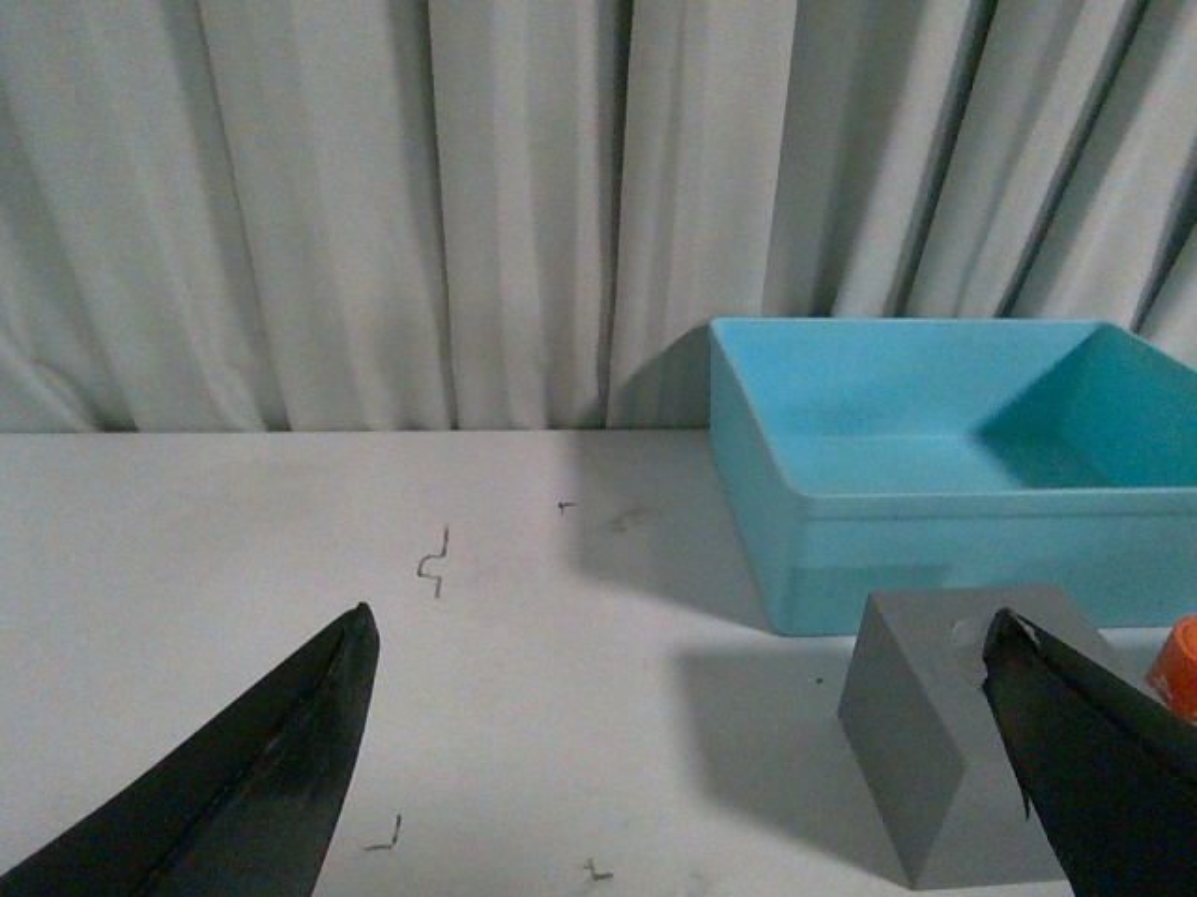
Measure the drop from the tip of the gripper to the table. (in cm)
23.3
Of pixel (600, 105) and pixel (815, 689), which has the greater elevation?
pixel (600, 105)
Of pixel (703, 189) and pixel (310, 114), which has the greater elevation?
pixel (310, 114)
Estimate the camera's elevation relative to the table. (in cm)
30.5
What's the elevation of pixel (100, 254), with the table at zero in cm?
15.3
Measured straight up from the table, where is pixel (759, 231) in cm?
16.8
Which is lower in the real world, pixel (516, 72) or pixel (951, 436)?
pixel (951, 436)
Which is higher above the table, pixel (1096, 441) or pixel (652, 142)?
pixel (652, 142)
